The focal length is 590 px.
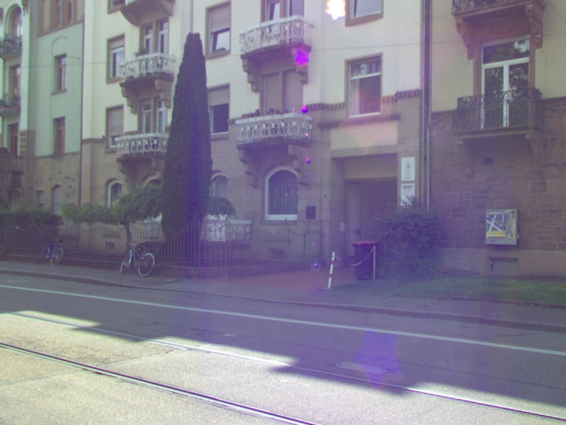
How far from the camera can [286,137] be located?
71.8 ft

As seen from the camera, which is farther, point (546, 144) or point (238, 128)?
point (238, 128)

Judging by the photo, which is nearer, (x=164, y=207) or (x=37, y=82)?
(x=164, y=207)

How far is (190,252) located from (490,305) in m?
10.1

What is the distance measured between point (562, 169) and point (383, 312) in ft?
27.0

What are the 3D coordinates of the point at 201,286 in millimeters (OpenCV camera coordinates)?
(-2194, 1918, 16056)

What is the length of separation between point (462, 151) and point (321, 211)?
5711 mm

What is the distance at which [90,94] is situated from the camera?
31.1 meters

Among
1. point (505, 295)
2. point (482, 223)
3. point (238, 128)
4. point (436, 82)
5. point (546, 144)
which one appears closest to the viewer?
point (505, 295)

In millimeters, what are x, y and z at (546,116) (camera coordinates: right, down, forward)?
(7561, -2689, 16712)

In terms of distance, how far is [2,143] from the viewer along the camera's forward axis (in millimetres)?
36507

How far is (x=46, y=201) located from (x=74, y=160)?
346 centimetres

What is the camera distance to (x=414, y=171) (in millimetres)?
19140

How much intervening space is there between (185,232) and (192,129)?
311cm

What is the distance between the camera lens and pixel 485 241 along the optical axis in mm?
17750

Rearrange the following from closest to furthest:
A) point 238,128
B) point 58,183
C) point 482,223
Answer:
point 482,223 < point 238,128 < point 58,183

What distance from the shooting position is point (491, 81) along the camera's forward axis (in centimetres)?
2312

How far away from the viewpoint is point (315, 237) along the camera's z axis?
21336 mm

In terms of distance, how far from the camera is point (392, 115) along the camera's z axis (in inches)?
787

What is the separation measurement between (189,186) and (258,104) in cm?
648

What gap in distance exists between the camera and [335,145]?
69.3ft

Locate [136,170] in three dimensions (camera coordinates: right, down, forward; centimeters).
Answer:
(-688, -192, 2825)
